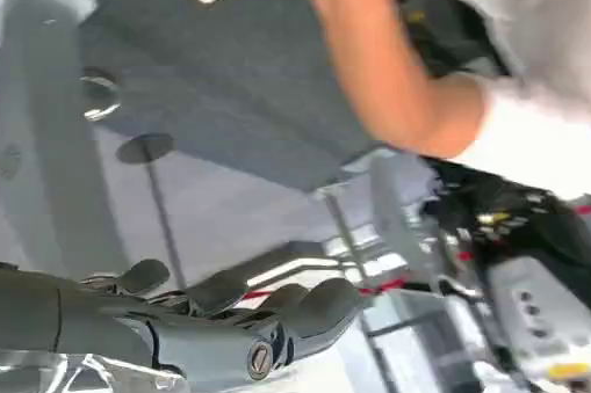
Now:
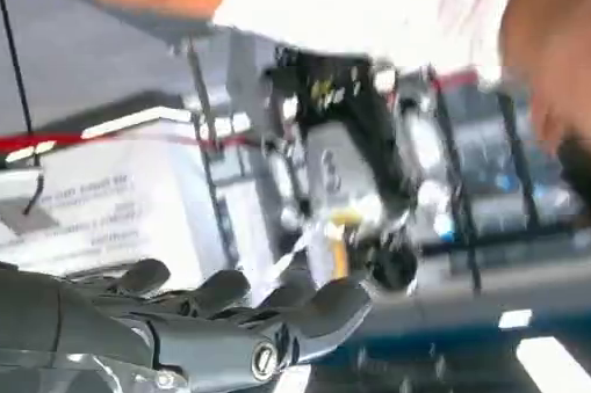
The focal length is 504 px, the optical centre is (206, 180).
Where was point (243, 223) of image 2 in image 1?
[407, 376]
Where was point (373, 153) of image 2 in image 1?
[584, 287]
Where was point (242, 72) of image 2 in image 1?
[387, 210]
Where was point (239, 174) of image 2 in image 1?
[398, 321]
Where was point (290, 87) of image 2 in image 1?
[456, 218]
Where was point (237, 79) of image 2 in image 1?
[384, 218]
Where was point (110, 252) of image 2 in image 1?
out of view
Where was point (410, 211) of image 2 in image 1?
out of view
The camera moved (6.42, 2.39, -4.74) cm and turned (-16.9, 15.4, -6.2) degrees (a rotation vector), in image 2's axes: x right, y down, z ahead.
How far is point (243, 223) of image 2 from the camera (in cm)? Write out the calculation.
Same point in image 1: (407, 376)
Lens distortion: small
Corrected for the turn = (407, 376) rotated by (16.9, -15.4, 6.2) degrees = (242, 222)
Shift in x = 242 - 243 = -1 px, too small to triangulate
Depth ≈ 615.0 cm
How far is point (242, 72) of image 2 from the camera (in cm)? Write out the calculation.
Same point in image 1: (387, 210)
Lens distortion: small
Corrected for the turn = (387, 210) rotated by (16.9, -15.4, 6.2) degrees = (250, 73)
Shift in x = 250 - 242 = 8 px, too small to triangulate
Depth ≈ 349.4 cm
